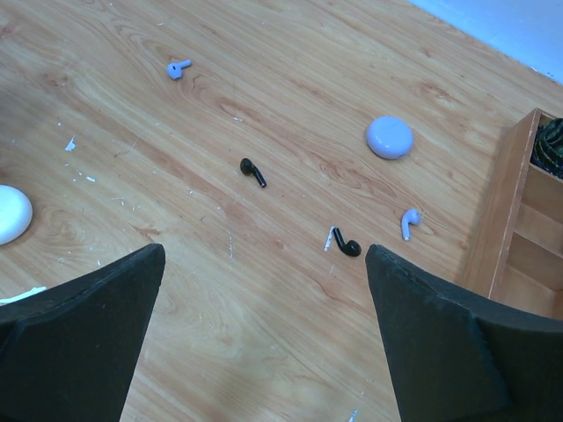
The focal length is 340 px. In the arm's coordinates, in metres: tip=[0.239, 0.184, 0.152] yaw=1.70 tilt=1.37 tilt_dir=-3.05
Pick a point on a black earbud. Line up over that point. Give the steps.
Black earbud: pixel (254, 171)
Where the gripper would land: (241, 317)
Error right in the picture ≈ 0.005 m
Error up in the picture ≈ 0.133 m
Picture right, in the arm's axes = (cos(yaw), sin(yaw)) = (cos(1.70), sin(1.70)) = (-0.129, 0.992)
Picture up, in the arm's axes = (-sin(yaw), cos(yaw)) = (-0.992, -0.129)
Move = error right · picture right + error up · picture up = 0.005 · (-0.129, 0.992) + 0.133 · (-0.992, -0.129) = (-0.133, -0.012) m
Goal = tip + move = (0.239, 0.184) + (-0.133, -0.012) = (0.106, 0.172) m
Length of the move = √((-0.133)² + (-0.012)²) = 0.134 m
Already lined up (within 0.02 m)? 0.134 ≥ 0.02, so no
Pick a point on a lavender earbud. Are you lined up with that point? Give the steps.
Lavender earbud: pixel (179, 68)
Where the gripper would land: (241, 317)
Error right in the picture ≈ -0.080 m
Error up in the picture ≈ 0.253 m
Picture right, in the arm's axes = (cos(yaw), sin(yaw)) = (cos(1.70), sin(1.70)) = (-0.129, 0.992)
Picture up, in the arm's axes = (-sin(yaw), cos(yaw)) = (-0.992, -0.129)
Move = error right · picture right + error up · picture up = -0.080 · (-0.129, 0.992) + 0.253 · (-0.992, -0.129) = (-0.241, -0.112) m
Goal = tip + move = (0.239, 0.184) + (-0.241, -0.112) = (-0.002, 0.072) m
Length of the move = √((-0.241)² + (-0.112)²) = 0.266 m
Lined up (within 0.02 m)? 0.266 ≥ 0.02, so no
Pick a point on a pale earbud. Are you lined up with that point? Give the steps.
Pale earbud: pixel (409, 221)
Where the gripper would land: (241, 317)
Error right in the picture ≈ 0.157 m
Error up in the picture ≈ 0.093 m
Picture right, in the arm's axes = (cos(yaw), sin(yaw)) = (cos(1.70), sin(1.70)) = (-0.129, 0.992)
Picture up, in the arm's axes = (-sin(yaw), cos(yaw)) = (-0.992, -0.129)
Move = error right · picture right + error up · picture up = 0.157 · (-0.129, 0.992) + 0.093 · (-0.992, -0.129) = (-0.113, 0.144) m
Goal = tip + move = (0.239, 0.184) + (-0.113, 0.144) = (0.126, 0.328) m
Length of the move = √((-0.113)² + 0.144²) = 0.183 m
Lined up (within 0.02 m)? 0.183 ≥ 0.02, so no
